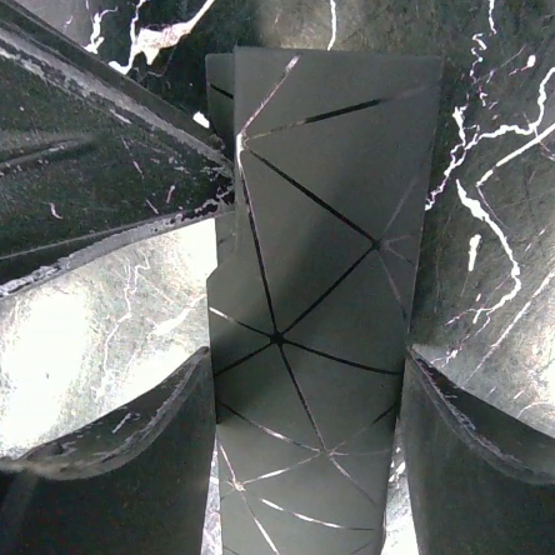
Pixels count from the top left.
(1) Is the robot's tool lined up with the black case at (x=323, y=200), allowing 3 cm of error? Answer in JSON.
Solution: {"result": false}
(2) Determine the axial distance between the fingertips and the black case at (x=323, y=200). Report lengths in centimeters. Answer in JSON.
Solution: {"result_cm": 0.7}
